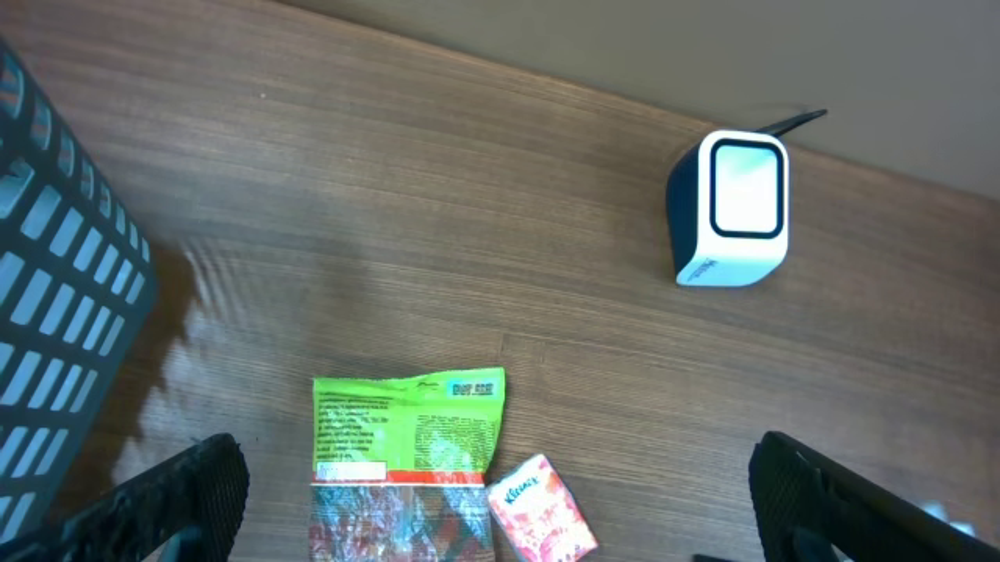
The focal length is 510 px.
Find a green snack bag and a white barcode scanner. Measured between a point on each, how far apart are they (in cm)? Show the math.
Green snack bag: at (408, 430), depth ≈ 36.2 cm
White barcode scanner: at (727, 184), depth ≈ 42.8 cm
Offset across the image ≈ 31.9 cm
Depth offset = 42.8 - 36.2 = 6.6 cm
Total distance = sqrt(offset across the image^2 + depth offset^2) = sqrt(31.9^2 + 6.6^2) = 32.6 cm
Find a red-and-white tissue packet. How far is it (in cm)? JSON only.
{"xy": [533, 506], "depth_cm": 35.4}
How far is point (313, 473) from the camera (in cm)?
36.6
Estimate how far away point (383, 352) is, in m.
0.40
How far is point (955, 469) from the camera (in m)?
0.46
